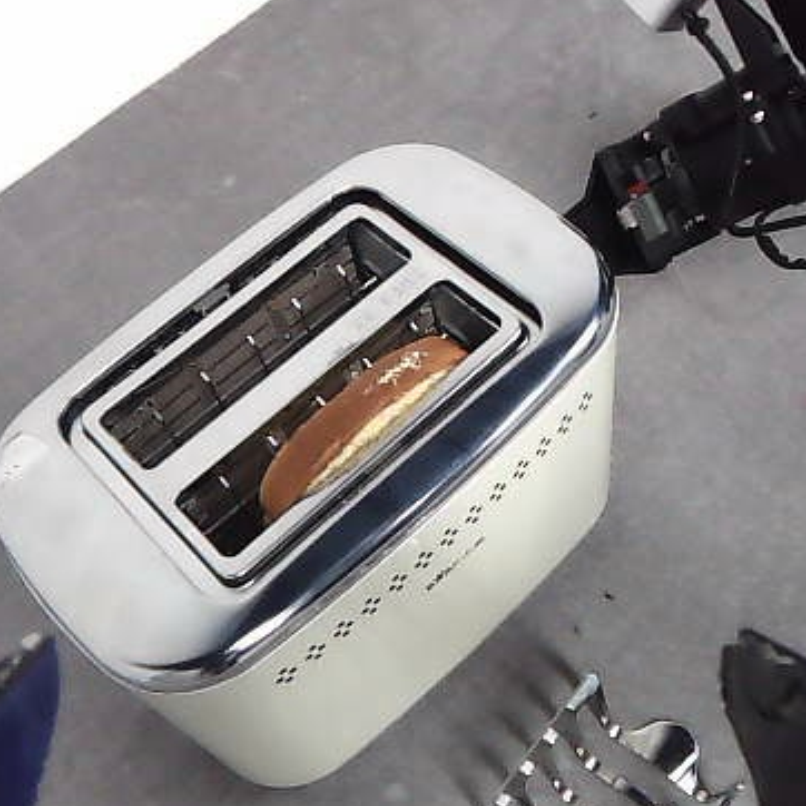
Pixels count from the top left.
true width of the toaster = 24.2 cm
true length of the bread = 9.6 cm
